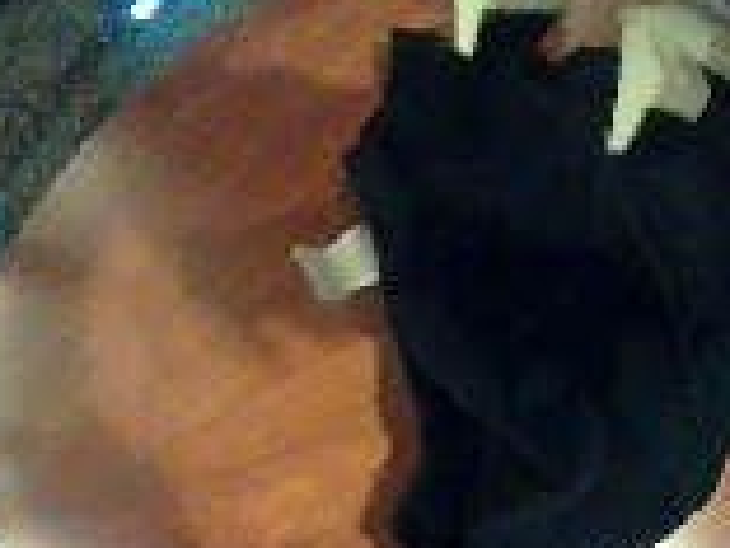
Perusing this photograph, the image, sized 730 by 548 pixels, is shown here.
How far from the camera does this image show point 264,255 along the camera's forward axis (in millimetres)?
225

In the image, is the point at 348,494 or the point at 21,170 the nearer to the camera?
the point at 348,494

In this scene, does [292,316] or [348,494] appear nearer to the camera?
[348,494]

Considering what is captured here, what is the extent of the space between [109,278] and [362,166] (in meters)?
0.215

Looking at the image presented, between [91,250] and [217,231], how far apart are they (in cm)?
14.0

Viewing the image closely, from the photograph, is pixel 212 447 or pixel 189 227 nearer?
pixel 212 447

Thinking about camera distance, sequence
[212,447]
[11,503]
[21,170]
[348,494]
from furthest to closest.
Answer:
[21,170] > [11,503] > [212,447] > [348,494]

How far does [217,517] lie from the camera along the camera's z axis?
0.173 meters

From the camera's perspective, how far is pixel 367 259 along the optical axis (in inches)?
8.13

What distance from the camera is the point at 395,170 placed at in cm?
18.7

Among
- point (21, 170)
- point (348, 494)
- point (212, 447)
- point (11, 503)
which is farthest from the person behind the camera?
point (21, 170)

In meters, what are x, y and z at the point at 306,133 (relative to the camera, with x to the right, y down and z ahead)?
(-0.036, -0.098, 0.251)

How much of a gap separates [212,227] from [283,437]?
0.501 ft

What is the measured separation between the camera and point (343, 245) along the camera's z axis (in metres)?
0.213

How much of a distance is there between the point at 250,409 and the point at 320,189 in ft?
0.474

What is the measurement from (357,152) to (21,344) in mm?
374

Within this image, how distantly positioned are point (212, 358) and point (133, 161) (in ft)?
0.686

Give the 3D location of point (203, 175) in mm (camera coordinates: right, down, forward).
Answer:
(-114, -81, 260)

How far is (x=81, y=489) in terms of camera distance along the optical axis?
198mm

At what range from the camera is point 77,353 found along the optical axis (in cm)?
24.0

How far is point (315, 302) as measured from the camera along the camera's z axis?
8.21 inches

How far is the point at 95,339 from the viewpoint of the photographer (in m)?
0.238

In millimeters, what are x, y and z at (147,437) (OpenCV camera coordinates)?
(-156, 106, 201)
